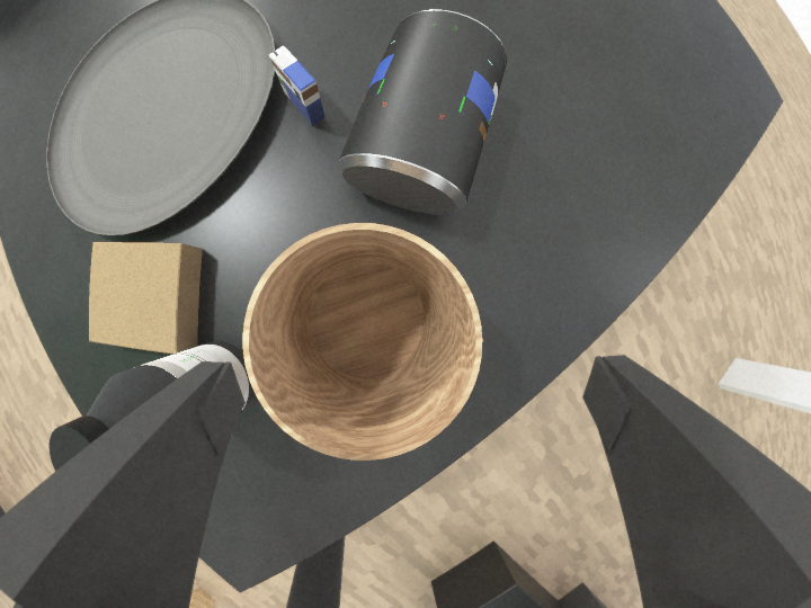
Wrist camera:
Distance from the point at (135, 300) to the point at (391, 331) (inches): 6.5 in
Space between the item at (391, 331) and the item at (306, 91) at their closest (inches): 3.8 in
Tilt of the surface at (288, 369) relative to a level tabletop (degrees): 90°
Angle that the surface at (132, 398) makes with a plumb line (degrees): 24°
